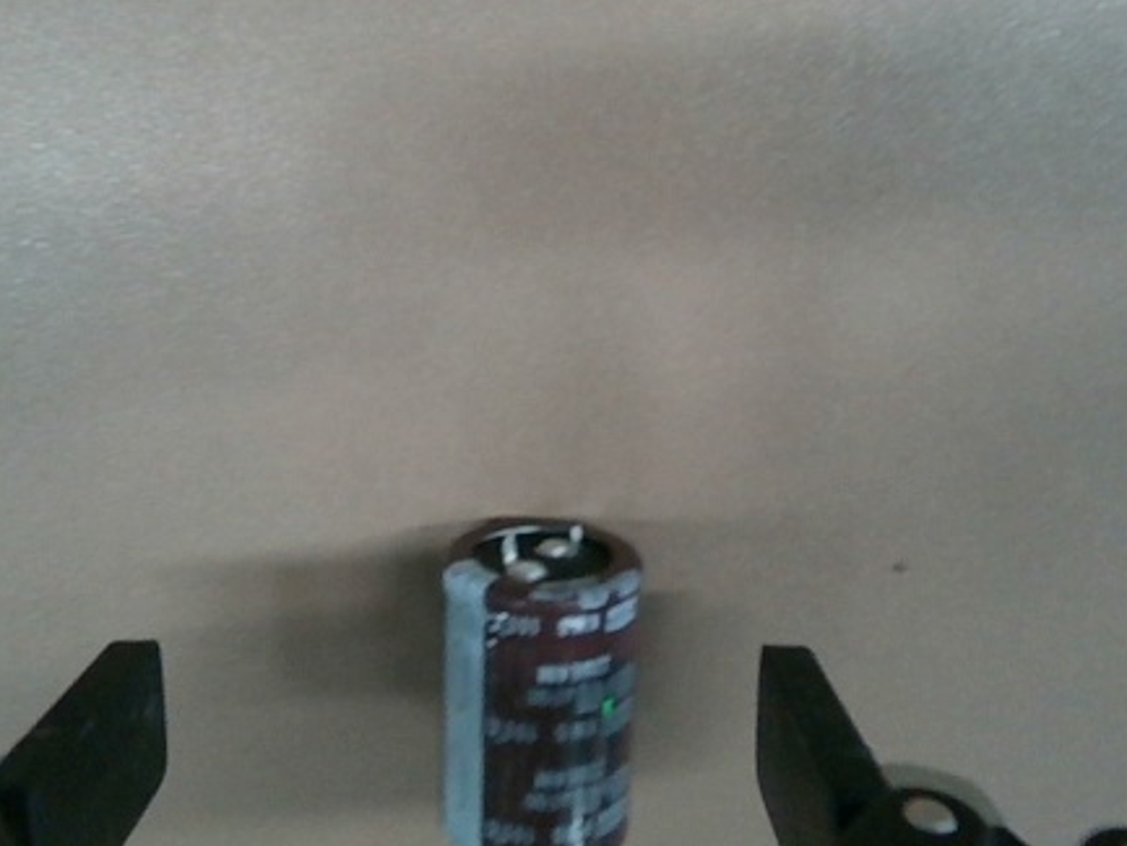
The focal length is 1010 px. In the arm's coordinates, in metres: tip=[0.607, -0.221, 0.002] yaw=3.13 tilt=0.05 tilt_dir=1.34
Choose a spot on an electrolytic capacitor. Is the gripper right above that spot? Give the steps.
Electrolytic capacitor: pixel (547, 701)
Spot straight below the gripper: (460, 699)
Gap right in the picture: about 0.014 m
Gap up in the picture: about 0.011 m
Picture right, in the arm's axes = (cos(yaw), sin(yaw)) = (cos(3.13), sin(3.13)) = (-1.000, 0.012)
Picture up, in the arm's axes = (-sin(yaw), cos(yaw)) = (-0.012, -1.000)
Move = gap right * picture right + gap up * picture up = 0.014 * (-1.000, 0.012) + 0.011 * (-0.012, -1.000) = (-0.014, -0.011) m
Target = tip + move = (0.607, -0.221) + (-0.014, -0.011) = (0.593, -0.232) m
Length of the move = sqrt((-0.014)^2 + (-0.011)^2) = 0.018 m
Lined up (within 0.02 m)? 0.018 < 0.02, so yes
